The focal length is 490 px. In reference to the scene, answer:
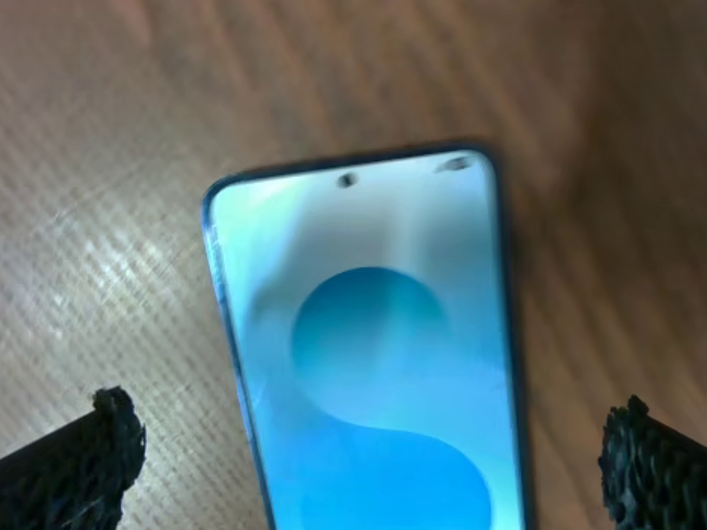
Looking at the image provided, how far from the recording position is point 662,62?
0.413ft

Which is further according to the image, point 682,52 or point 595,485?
point 595,485

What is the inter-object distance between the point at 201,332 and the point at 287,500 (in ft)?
0.179

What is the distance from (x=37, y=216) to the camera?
132 mm

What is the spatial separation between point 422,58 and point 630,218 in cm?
7.2

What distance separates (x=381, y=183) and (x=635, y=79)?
0.073 meters

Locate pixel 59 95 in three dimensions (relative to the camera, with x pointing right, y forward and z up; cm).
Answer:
(-7.5, 12.6, 4.3)

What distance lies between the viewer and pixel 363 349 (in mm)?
133

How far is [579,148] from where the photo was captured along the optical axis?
130 millimetres

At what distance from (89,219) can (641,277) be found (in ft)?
0.503

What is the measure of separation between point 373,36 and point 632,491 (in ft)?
0.383

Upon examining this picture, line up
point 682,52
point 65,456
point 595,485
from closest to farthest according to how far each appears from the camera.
point 65,456, point 682,52, point 595,485

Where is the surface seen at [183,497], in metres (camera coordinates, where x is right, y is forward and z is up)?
(-0.051, 0.148, -0.070)

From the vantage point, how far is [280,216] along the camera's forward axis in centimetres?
12.7

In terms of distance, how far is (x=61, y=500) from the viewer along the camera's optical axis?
3.09 inches

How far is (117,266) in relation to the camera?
13.5 cm

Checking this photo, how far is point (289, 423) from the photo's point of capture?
0.136m

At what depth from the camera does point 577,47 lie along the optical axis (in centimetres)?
12.5

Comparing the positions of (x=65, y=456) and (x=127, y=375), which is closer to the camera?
(x=65, y=456)

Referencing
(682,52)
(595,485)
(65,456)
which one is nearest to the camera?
(65,456)

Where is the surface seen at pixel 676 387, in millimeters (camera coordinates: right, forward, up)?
(97, 143, -37)

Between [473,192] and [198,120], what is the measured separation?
7.3 cm

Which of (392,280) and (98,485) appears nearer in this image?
(98,485)
